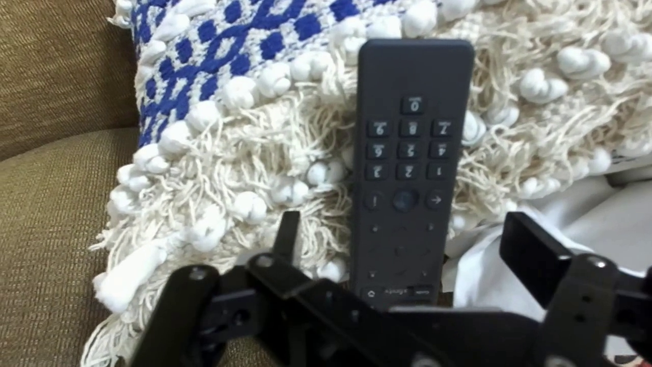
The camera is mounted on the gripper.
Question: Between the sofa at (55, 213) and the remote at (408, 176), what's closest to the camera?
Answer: the remote

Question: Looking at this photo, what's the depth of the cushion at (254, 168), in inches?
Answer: approx. 7.0 in

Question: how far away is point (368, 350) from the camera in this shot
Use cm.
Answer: approx. 7.3 cm

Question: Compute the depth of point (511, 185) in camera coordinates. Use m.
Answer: approx. 0.181 m

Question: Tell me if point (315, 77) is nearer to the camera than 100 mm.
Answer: no

